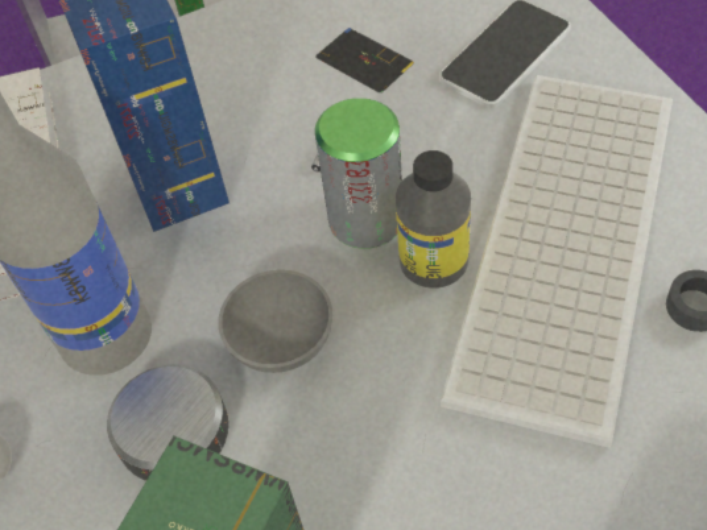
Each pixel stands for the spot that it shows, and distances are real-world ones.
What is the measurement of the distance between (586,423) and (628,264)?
0.149 metres

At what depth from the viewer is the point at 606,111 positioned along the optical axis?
0.881 metres

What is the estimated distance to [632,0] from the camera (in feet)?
7.269

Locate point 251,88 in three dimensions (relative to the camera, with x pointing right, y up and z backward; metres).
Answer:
(-0.100, 0.172, -0.953)

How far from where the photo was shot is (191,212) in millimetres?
861

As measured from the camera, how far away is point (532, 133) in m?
0.872

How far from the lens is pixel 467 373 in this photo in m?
0.739

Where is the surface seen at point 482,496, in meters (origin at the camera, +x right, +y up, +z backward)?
(0.093, -0.168, -0.700)

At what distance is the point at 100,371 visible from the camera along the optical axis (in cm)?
77.7

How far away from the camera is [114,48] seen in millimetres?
696

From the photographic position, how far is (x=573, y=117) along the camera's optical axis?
0.884 m
